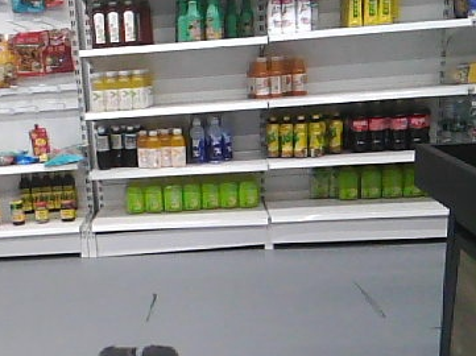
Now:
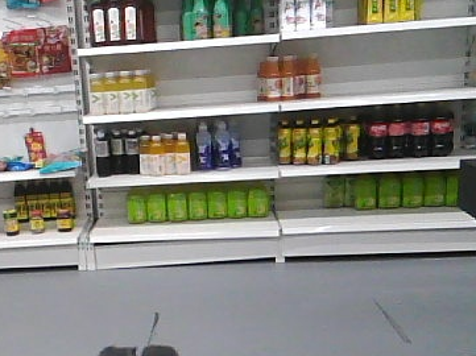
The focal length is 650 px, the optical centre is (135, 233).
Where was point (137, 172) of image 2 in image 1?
[136, 165]
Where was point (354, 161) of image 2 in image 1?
[337, 154]
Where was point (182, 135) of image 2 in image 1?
[177, 130]
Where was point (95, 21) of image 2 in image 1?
[96, 24]
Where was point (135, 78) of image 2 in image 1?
[133, 77]
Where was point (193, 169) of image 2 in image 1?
[187, 162]
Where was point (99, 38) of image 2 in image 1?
[100, 40]
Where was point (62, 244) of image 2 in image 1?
[65, 233]
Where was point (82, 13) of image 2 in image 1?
[83, 17]
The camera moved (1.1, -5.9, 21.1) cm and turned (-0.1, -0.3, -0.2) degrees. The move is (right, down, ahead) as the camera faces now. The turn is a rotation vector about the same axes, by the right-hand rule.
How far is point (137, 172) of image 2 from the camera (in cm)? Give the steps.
Same point in image 1: (136, 165)
Lens distortion: small
With the camera's turn undone = (136, 165) rotated by (0.1, 0.3, 0.2) degrees = (140, 164)
Parallax in y = 164 - 172 = -8 px, too small to triangulate
Depth by eye: about 310.3 cm
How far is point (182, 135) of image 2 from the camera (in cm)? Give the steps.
Same point in image 1: (177, 130)
Lens distortion: small
With the camera's turn undone = (177, 130) rotated by (0.1, 0.3, 0.2) degrees = (181, 129)
Parallax in y = 129 - 135 = -6 px, too small to triangulate
Depth by eye: about 297.9 cm
